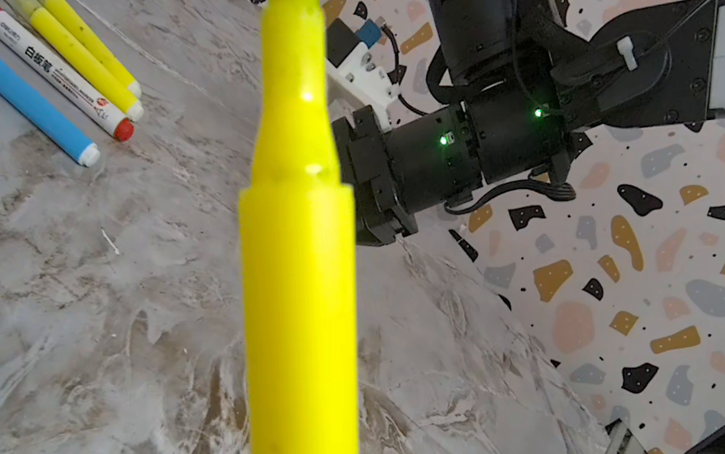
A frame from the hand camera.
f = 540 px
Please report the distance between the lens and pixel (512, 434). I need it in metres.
0.479 m.

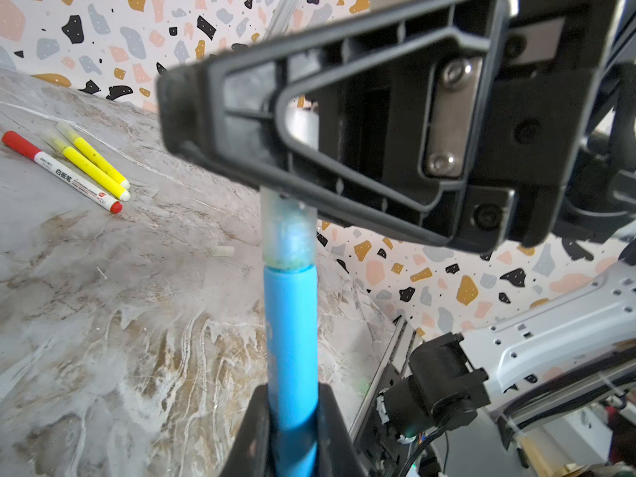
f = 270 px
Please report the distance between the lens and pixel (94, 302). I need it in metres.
0.247 m.

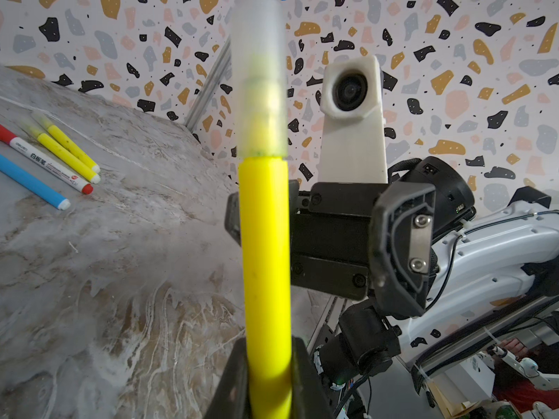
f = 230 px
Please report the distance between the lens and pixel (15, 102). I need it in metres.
0.384 m.

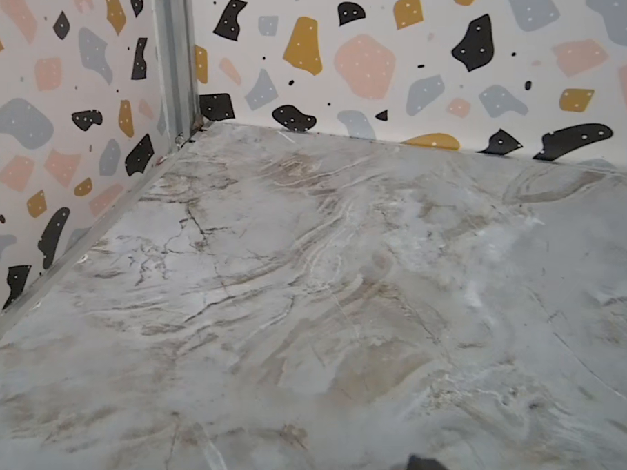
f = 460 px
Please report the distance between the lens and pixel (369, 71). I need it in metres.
0.500 m.

